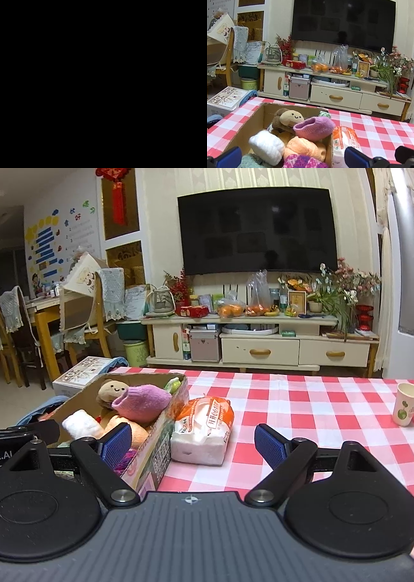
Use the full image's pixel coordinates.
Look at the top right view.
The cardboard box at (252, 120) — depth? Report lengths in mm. 382
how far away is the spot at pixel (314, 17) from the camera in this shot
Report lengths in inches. 64.5
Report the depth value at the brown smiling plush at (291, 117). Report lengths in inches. 13.1
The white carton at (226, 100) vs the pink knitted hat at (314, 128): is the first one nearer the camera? No.
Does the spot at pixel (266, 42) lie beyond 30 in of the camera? Yes.
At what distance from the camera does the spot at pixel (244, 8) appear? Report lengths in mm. 1761
